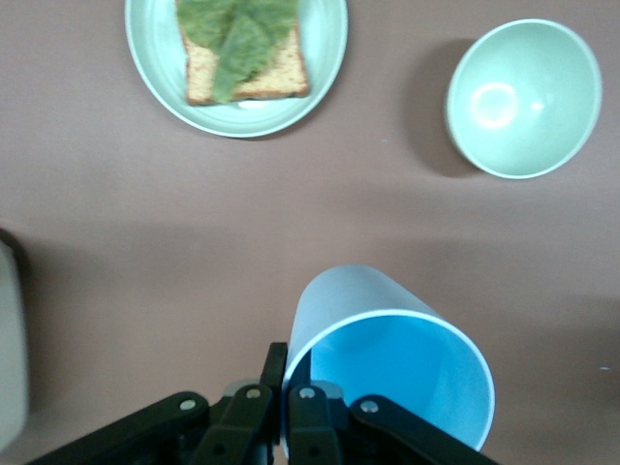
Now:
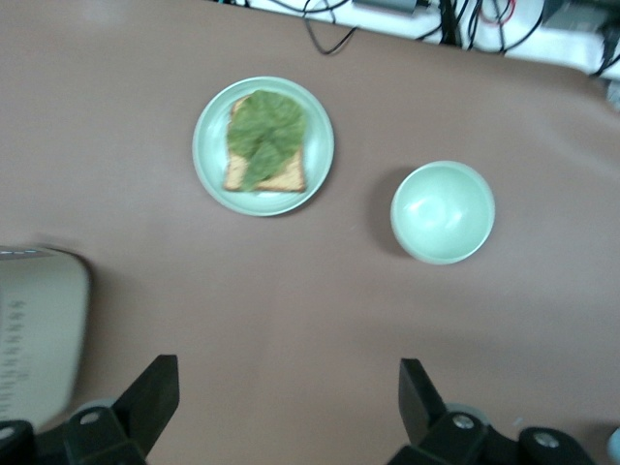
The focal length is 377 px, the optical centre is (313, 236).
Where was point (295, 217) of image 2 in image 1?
[300, 134]
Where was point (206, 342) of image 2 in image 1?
[198, 323]
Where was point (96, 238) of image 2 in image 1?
[11, 199]
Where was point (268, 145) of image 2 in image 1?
[246, 21]
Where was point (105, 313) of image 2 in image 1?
[50, 302]
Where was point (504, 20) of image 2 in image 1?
out of view
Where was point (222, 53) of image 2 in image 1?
out of view
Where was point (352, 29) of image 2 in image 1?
out of view
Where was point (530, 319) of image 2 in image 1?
out of view
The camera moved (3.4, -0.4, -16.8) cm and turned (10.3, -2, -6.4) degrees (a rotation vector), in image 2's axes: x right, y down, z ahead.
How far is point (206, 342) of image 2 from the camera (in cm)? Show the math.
In image 1: (198, 323)
Lens distortion: small
Without the rotation = (198, 323) rotated by (-10.3, 2, 6.4) degrees = (193, 383)
Parallax in y = 383 - 342 = 41 px
Pixels from centre = 383 - 236 = 147 px
Depth = (focal length * move down - pixels from centre * move ahead) / parallax = (377 * (-0.4) - 147 * (-16.8)) / 41 = (-150.8 - (-2469.6)) / 41 = 2318.8 / 41 = 56.6 cm
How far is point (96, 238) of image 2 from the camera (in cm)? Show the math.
In image 1: (11, 199)
Lens distortion: small
Without the rotation = (11, 199) rotated by (-10.3, 2, 6.4) degrees = (37, 235)
Parallax in x = 37 - 96 = -59 px
Pixels from centre = 37 - 313 = -276 px
Depth = (focal length * move right - pixels from centre * move ahead) / parallax = (377 * 3.4 - (-276) * (-16.8)) / (-59) = (1281.8 - 4636.8) / (-59) = -3355 / (-59) = 56.9 cm
